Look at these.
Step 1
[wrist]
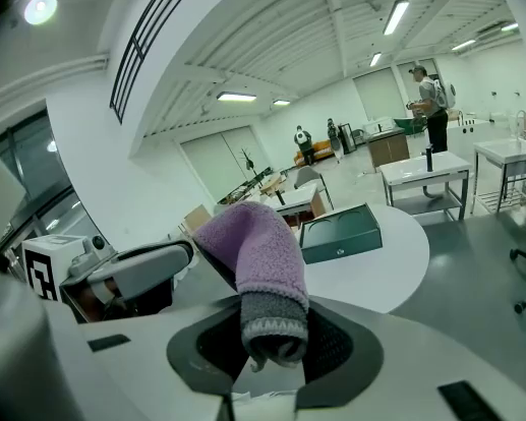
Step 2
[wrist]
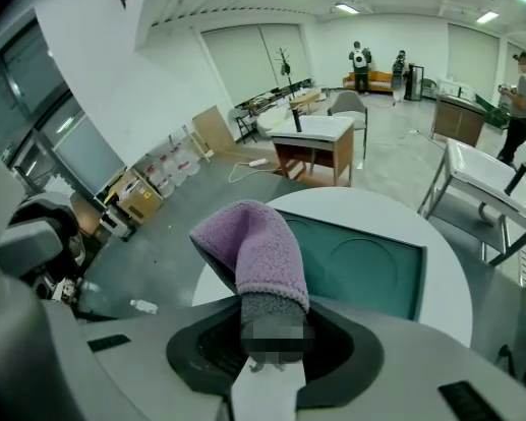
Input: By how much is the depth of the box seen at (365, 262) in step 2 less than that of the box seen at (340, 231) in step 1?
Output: 27 centimeters
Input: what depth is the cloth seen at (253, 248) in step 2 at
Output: About 10 centimeters
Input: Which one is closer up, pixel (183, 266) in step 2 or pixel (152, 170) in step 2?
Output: Pixel (183, 266) in step 2
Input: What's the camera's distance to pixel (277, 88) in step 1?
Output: About 372 centimeters
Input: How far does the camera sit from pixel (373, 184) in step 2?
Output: About 143 centimeters
